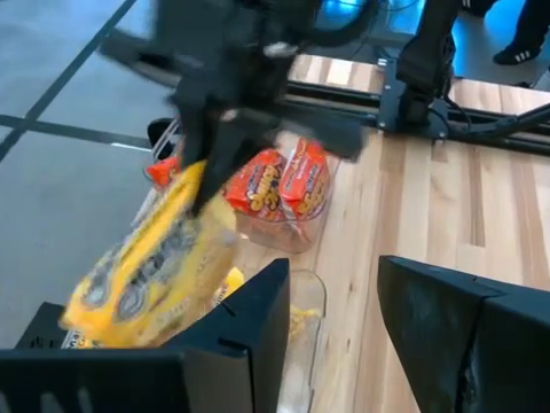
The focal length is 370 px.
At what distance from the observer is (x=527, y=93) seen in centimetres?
73.9

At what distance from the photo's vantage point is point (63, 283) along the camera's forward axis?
4.628 ft

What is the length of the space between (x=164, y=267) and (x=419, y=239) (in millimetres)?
437

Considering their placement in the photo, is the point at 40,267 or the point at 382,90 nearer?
the point at 382,90

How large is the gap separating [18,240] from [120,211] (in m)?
0.393

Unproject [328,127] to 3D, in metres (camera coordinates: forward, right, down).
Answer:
(0.231, 0.034, -0.049)

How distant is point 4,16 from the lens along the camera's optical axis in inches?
98.11

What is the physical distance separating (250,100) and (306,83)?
55.6cm

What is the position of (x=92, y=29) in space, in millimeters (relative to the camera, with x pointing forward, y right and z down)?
(2403, -1147, -1115)

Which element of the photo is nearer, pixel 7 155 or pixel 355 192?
pixel 355 192

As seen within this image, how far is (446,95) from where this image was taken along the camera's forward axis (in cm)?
61.5

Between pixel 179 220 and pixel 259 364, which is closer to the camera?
pixel 259 364

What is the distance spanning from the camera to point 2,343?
129.2cm

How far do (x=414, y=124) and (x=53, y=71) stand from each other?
7.187ft

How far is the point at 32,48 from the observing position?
228.1cm

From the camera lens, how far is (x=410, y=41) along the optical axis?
55.8 centimetres

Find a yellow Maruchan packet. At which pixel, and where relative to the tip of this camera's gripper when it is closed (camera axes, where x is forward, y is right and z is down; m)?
(152, 270), offset (0.119, -0.090, 0.018)

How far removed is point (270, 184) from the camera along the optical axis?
1.711 ft
